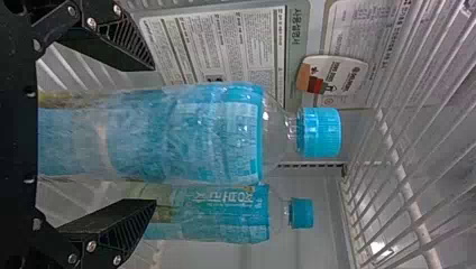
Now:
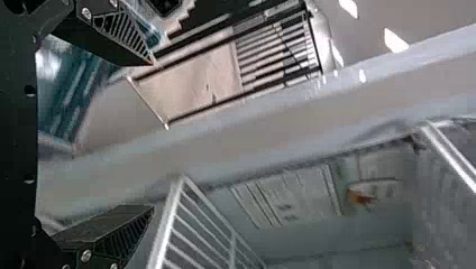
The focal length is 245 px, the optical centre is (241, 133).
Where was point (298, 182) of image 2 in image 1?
[237, 29]
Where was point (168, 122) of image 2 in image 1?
hidden
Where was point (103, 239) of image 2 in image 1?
on the gripper
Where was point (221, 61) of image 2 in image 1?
out of view
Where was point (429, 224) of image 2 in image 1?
[383, 123]
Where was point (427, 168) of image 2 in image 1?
[419, 21]
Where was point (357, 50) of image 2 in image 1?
hidden
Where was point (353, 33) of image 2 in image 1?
out of view
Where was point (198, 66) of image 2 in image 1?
out of view
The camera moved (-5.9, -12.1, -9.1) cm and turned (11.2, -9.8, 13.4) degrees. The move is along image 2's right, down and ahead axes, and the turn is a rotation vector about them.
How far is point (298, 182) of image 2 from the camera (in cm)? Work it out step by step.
In image 1: (237, 29)
Lens distortion: small
Without the rotation = (237, 29) rotated by (-11.2, 9.8, -13.4) degrees = (261, 80)
Shift in y = 80 - 182 = -102 px
Pixels from centre = 80 - 133 = -53 px
Depth = (focal length * move down - pixels from centre * move ahead) / shift = (245 * (-12.1) - (-53) * (-9.1)) / (-102) = (-2964.5 - 482.3) / (-102) = -3446.8 / (-102) = 33.8 cm
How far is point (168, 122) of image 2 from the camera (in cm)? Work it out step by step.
In image 1: hidden, so can't triangulate
Estimated depth ~ 130.8 cm
